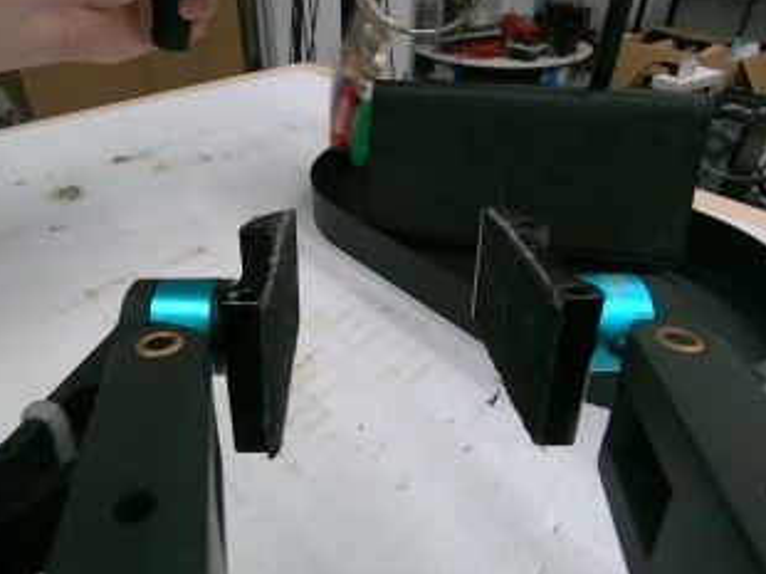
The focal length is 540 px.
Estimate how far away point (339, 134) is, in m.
0.38
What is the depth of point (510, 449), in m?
0.22
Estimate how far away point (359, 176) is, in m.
0.42
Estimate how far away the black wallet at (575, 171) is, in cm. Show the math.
Physical span ≈ 18.0 cm
Endpoints: (372, 154), (694, 181)
Apparent span = √((694 − 372)² + (181 − 154)²) = 323 px
Depth = focal length × physical span ÷ apparent span = 540 × 18.0 ÷ 323 = 30.1 cm
